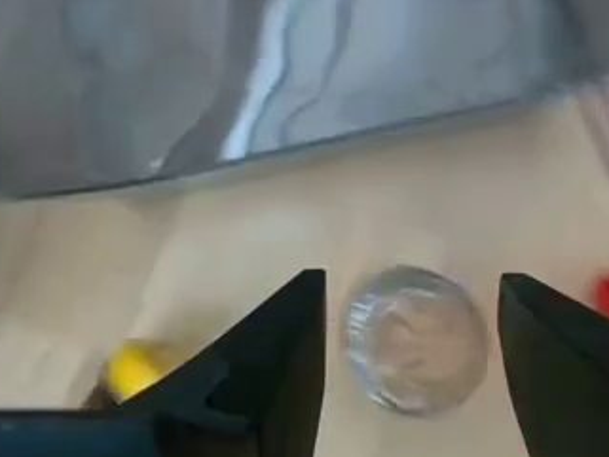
> Give the depth of the point at x=110, y=275 relative to the camera. Give it in millimeters. Answer in a sentence.
It's 225 millimeters away.
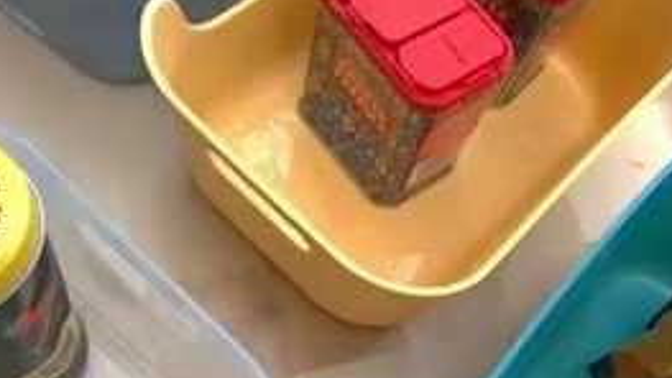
> Give the depth of the point at x=302, y=149 relative to the camera. Give it in millimeters. Answer in a sentence.
It's 361 millimeters away.
